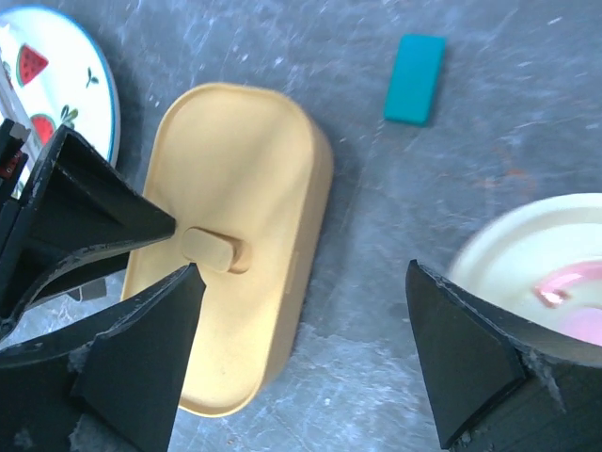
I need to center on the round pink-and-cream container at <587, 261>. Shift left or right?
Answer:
right
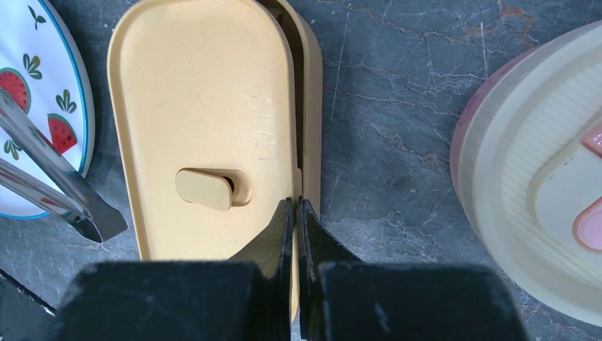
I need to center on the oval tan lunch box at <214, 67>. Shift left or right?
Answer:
left
